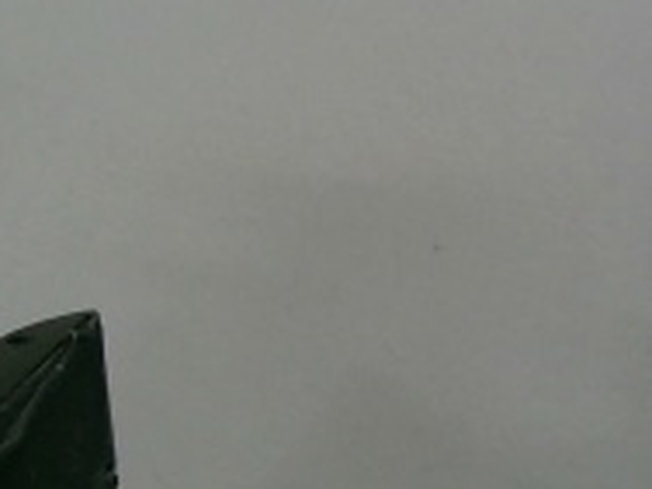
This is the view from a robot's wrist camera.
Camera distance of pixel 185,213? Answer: The camera is 17.2cm from pixel 185,213.
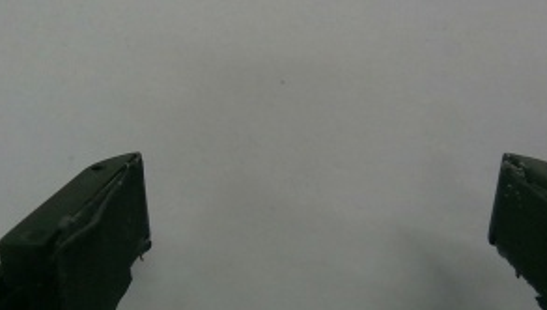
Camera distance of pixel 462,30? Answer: The camera is 16.6cm from pixel 462,30.
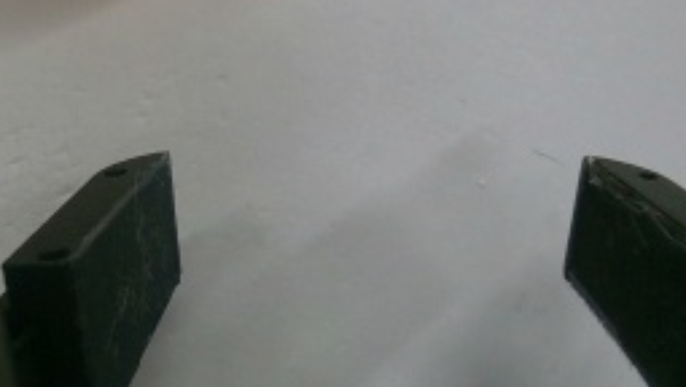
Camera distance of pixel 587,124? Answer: The camera is 14.4cm from pixel 587,124.
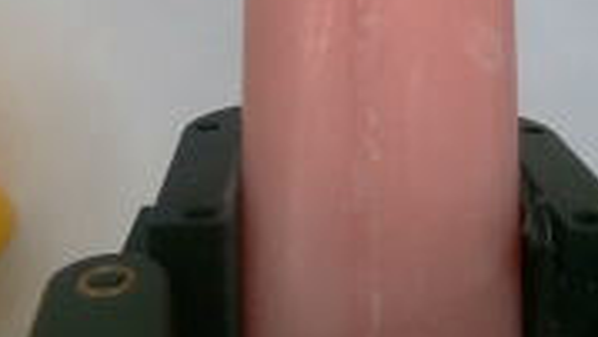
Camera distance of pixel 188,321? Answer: The camera is 8.1cm from pixel 188,321.
